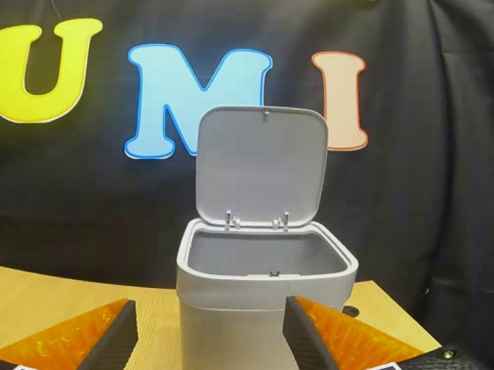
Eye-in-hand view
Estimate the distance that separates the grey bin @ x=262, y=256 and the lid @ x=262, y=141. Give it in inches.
8.3 in
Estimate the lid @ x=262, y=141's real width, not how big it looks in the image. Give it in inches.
7.8 in
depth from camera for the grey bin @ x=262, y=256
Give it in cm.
48.4 cm
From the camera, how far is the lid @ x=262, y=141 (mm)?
451 mm
